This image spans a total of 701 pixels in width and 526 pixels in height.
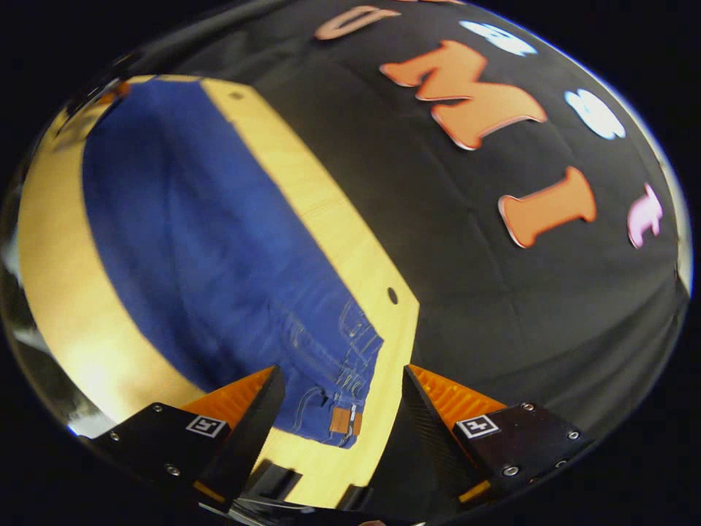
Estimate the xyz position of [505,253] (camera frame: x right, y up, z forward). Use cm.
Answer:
(41.1, 3.2, 52.1)

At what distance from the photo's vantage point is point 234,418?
6.9 cm

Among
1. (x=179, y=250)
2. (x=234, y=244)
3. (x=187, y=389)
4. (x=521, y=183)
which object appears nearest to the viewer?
(x=187, y=389)

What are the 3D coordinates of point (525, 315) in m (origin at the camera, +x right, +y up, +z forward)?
(0.528, -0.172, 0.541)

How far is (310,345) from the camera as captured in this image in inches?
12.32

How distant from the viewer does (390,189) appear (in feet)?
1.922

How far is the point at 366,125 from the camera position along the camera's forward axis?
51.8cm

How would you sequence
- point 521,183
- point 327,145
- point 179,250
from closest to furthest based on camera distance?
point 179,250 → point 521,183 → point 327,145

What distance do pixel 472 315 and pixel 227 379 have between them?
66.9 centimetres

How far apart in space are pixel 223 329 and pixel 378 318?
0.365 m

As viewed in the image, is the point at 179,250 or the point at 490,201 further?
the point at 490,201

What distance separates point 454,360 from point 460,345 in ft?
0.259

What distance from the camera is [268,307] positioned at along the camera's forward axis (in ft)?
0.957

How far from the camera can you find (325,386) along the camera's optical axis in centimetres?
28.2

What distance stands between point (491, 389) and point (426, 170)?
29.17 inches

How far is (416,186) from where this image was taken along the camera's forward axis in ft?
1.811

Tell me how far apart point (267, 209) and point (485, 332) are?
710 mm

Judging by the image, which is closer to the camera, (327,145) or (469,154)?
(469,154)

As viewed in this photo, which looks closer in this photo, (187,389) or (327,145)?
(187,389)

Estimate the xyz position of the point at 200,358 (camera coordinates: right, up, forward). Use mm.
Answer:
(-156, -113, 189)

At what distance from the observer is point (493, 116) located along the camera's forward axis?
0.375 m

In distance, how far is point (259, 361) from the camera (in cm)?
24.1

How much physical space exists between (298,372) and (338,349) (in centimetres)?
9.0
